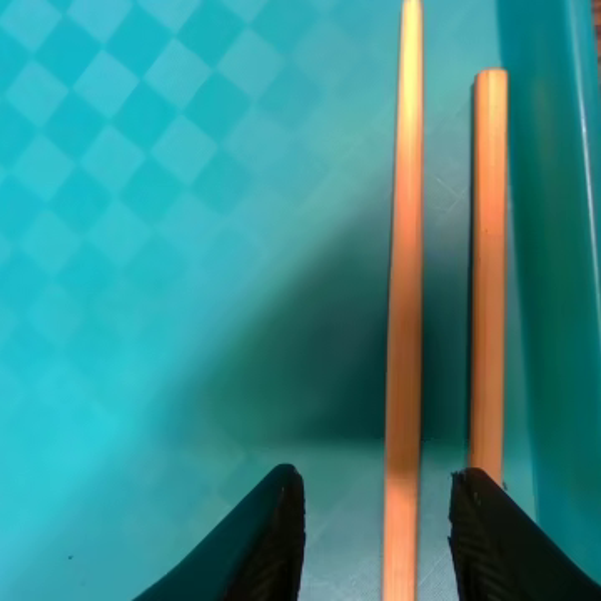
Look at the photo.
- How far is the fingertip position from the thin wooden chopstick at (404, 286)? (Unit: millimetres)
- 45 millimetres
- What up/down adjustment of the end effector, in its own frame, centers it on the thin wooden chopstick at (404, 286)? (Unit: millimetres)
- up by 24 millimetres
